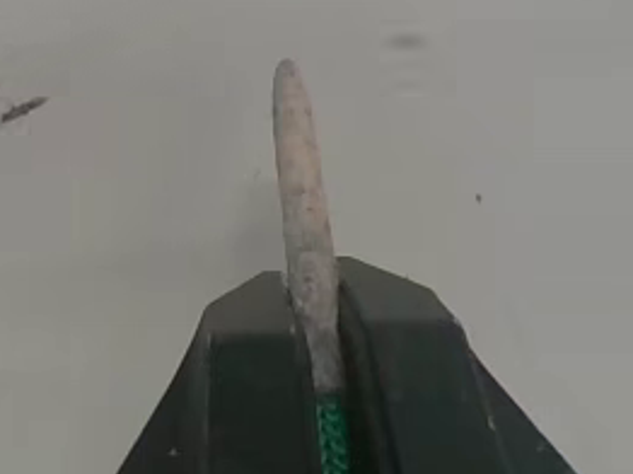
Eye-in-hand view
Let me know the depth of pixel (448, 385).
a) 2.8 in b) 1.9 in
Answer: a
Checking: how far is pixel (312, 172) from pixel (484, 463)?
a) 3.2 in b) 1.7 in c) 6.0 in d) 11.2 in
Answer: b
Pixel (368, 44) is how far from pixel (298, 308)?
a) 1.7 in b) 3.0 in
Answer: b
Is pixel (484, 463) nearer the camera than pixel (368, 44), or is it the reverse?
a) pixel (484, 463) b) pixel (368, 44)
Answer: a
